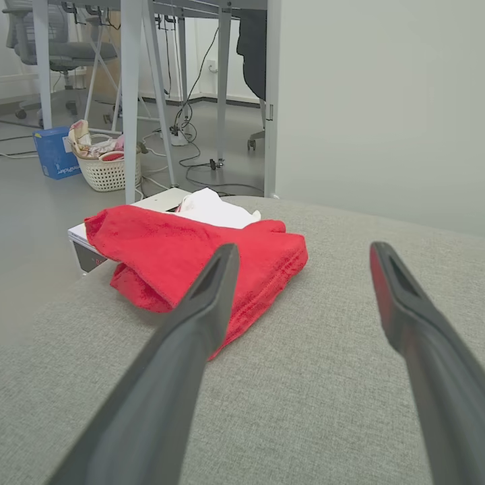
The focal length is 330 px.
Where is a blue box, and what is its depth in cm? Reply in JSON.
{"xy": [58, 162], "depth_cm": 142.3}
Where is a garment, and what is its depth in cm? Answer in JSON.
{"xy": [164, 244], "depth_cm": 29.1}
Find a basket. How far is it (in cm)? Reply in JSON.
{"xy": [104, 172], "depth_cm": 133.0}
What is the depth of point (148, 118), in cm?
245.5
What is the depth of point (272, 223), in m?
0.385
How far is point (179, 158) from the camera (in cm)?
176.4
